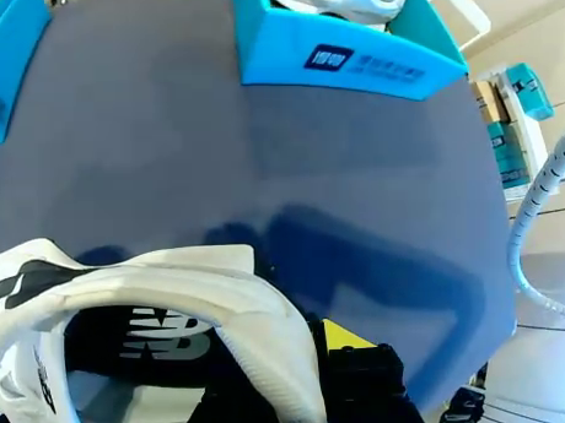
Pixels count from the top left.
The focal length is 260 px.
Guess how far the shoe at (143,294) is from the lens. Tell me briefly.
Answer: Looks like 3.0 in.
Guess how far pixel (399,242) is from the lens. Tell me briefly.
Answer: Looks like 14.7 in.
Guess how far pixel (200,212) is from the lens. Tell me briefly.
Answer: Looks like 11.6 in.
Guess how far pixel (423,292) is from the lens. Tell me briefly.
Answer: Looks like 14.8 in.
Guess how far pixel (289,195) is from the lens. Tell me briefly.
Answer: Looks like 13.0 in.
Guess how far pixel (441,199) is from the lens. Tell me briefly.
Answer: Looks like 16.5 in.
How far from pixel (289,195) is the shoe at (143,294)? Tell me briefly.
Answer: 10.5 in or so.
